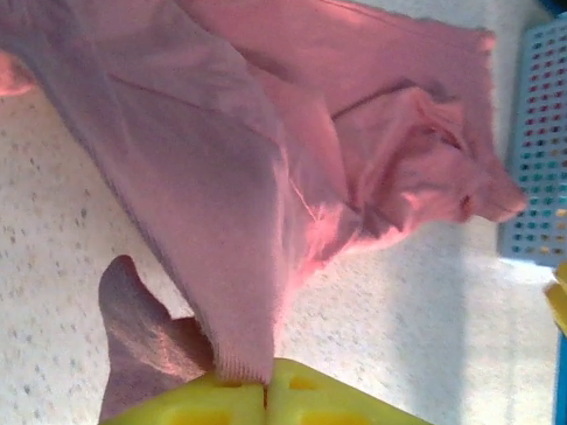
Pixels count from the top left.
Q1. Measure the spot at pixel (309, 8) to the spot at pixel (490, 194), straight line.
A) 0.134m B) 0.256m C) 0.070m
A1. B

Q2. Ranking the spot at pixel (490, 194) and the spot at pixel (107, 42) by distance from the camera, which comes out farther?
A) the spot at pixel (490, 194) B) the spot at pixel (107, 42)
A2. A

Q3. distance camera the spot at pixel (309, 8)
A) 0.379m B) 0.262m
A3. A

